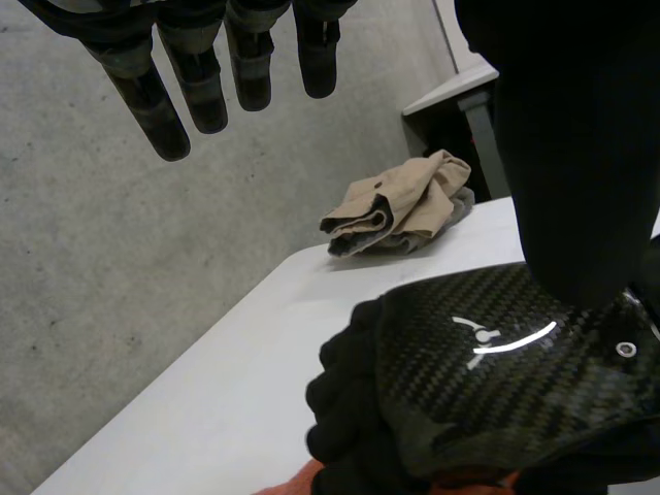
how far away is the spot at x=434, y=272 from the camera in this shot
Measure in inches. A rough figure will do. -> Somewhere near 22 inches.
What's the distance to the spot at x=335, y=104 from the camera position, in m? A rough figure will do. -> It's about 1.28 meters away.
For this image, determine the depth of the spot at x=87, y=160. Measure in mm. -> Approximately 647 millimeters.
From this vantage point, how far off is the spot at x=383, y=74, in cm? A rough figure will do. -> Maybe 162 centimeters.
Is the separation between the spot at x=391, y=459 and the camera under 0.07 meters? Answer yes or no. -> No
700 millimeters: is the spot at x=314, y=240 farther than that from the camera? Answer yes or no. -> Yes
